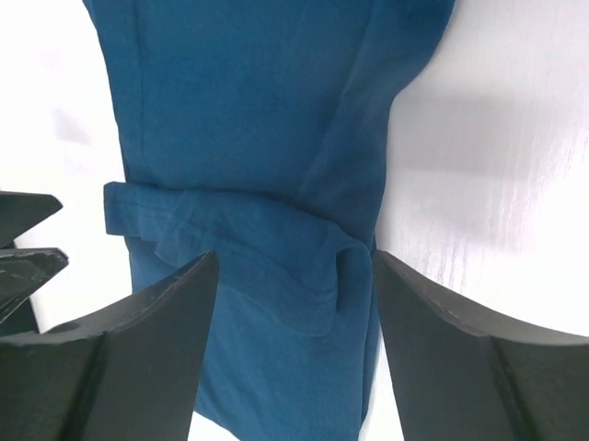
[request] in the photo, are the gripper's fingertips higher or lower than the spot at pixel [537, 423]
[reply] Higher.
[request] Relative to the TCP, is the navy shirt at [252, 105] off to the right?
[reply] No.
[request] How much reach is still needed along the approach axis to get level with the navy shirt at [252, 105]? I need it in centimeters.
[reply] Around 9.7cm.
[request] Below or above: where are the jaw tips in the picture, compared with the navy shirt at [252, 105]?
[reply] Below.
